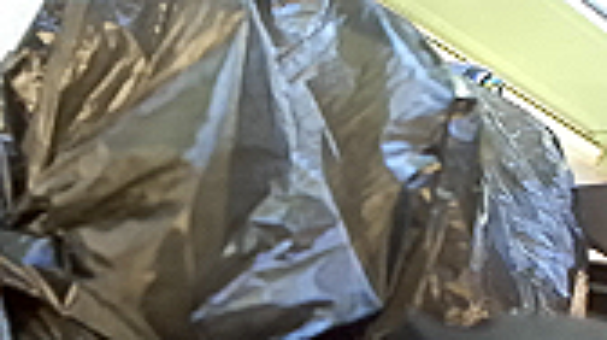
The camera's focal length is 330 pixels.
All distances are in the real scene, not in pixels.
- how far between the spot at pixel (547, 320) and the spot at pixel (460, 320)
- About 6.9 cm.
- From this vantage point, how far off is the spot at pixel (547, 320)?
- 5.6 cm or so.
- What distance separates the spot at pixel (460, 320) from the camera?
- Maybe 11.8 cm.
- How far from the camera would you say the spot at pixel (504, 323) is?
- Approximately 5.7 cm.
